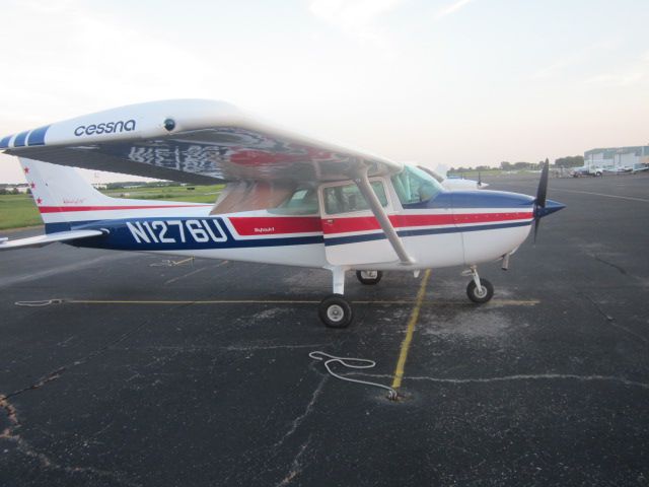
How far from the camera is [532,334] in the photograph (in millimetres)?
5004

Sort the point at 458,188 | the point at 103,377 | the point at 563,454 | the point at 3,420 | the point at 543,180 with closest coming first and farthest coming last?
1. the point at 563,454
2. the point at 3,420
3. the point at 103,377
4. the point at 543,180
5. the point at 458,188

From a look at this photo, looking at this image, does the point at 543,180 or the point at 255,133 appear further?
the point at 543,180

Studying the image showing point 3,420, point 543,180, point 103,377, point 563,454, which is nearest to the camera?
point 563,454

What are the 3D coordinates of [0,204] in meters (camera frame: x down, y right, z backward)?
(-4.15, -34.42, -43.31)

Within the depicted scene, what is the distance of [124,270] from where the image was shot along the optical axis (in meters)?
10.8

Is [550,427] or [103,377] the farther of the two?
[103,377]

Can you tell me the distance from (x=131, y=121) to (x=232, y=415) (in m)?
2.56

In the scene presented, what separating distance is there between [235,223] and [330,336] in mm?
2581

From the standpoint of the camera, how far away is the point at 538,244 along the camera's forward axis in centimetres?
1128

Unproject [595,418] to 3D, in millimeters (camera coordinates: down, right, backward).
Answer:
(1395, 2164, -3252)

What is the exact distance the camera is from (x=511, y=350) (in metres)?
4.57

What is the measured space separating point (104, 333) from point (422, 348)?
4583 mm

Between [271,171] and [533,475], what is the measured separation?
4148 millimetres

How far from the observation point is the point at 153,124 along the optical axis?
2.76 m

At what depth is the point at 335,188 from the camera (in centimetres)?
604

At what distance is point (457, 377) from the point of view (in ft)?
13.2

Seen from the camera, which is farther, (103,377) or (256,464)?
(103,377)

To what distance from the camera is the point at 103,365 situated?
4.89m

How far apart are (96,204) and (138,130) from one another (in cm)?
601

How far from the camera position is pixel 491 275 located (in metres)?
8.12

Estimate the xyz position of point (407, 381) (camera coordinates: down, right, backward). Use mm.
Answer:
(1365, 815, -4020)

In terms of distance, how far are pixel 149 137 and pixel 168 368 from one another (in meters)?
2.94
